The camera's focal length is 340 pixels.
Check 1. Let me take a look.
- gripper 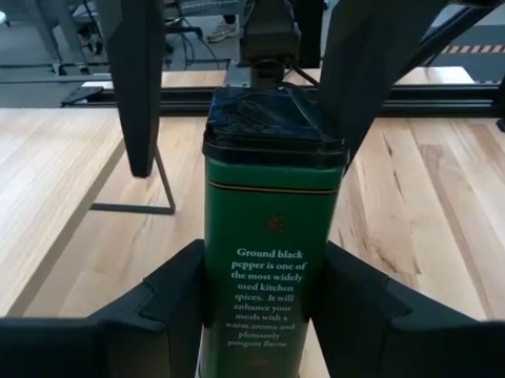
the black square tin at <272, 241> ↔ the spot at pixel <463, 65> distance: 259.8cm
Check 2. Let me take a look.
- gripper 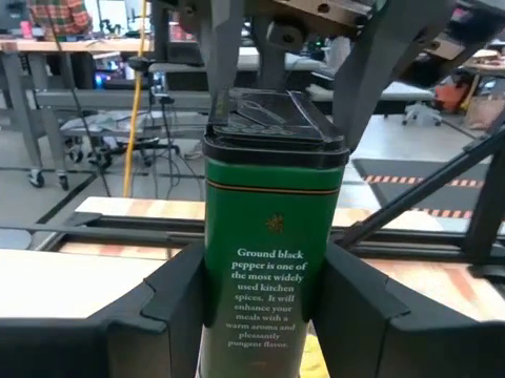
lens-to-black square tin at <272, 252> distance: 7.9cm
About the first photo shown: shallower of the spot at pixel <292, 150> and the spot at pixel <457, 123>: The spot at pixel <292, 150>
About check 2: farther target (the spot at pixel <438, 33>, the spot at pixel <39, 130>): The spot at pixel <39, 130>
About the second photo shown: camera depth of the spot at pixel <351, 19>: 17.6cm
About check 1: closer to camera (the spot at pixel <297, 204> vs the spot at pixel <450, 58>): The spot at pixel <297, 204>
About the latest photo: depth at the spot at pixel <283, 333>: 8.7cm
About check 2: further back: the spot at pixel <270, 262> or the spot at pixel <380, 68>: The spot at pixel <380, 68>
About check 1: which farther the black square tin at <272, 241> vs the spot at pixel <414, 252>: The spot at pixel <414, 252>
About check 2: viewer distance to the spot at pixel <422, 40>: 16.2cm
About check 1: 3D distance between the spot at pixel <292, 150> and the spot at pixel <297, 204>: 1.3cm
